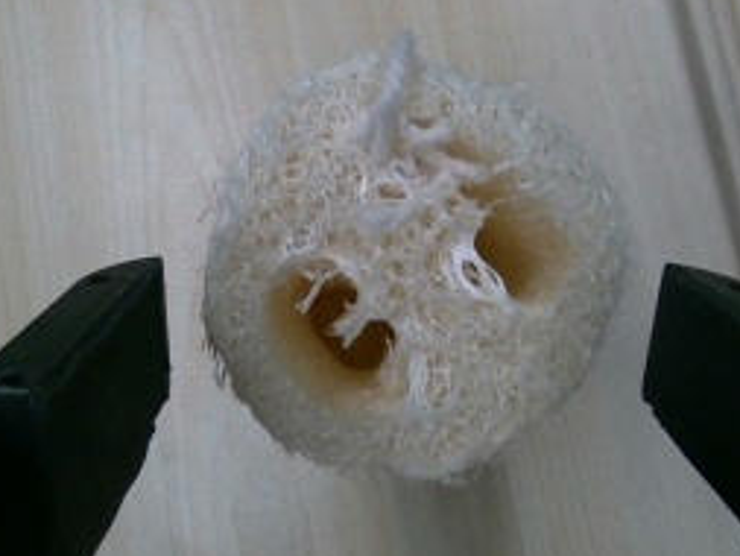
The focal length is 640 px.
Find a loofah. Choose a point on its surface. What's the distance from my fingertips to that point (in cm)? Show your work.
Where the fingertips would meet: pixel (394, 282), depth ≈ 11.2 cm
Loofah: pixel (410, 282), depth ≈ 9.1 cm
Ahead = object depth - fingertip depth = 9.1 - 11.2 = -2.1 cm
Right of the fingertips ≈ 0.1 cm
Down from the fingertips ≈ -0.1 cm
Total distance = √(ahead² + right² + down²) = √((-2.1)² + 0.1² + (-0.1)²) = 2.1 cm
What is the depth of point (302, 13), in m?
0.178
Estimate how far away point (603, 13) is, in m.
0.168
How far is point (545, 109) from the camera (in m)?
0.168
